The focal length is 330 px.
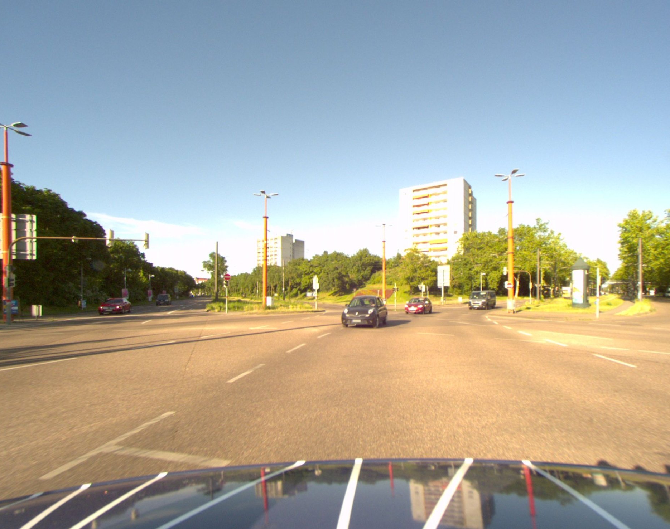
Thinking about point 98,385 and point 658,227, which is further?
point 658,227

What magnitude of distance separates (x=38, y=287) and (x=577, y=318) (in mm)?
50102

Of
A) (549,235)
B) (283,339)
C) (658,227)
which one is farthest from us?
(549,235)

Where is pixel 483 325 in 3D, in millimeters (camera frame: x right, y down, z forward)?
(9349, 3816, 19469)

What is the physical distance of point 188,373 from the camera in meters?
7.14

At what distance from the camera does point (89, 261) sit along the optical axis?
1632 inches

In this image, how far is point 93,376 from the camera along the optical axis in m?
7.23

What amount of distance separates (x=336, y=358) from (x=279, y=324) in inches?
393

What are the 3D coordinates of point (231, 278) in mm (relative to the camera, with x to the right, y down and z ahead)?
(-9120, 1429, 29985)

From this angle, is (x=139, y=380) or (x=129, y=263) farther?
(x=129, y=263)

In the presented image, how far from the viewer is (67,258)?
36.6 meters

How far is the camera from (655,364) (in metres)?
7.57

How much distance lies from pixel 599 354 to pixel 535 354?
1978 millimetres

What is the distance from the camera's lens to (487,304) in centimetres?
3537

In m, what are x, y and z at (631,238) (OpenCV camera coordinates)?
(40.23, -3.51, 41.66)

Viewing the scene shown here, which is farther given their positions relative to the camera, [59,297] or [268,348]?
[59,297]

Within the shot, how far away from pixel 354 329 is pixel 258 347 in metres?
5.58

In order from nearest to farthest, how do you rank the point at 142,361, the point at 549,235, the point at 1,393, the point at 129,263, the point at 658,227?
the point at 1,393
the point at 142,361
the point at 658,227
the point at 549,235
the point at 129,263

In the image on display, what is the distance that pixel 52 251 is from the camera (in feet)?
120

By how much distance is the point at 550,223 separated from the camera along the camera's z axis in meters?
50.3

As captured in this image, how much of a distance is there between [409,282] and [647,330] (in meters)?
54.9

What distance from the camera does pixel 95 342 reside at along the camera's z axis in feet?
41.2

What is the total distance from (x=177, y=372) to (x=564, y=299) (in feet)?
237
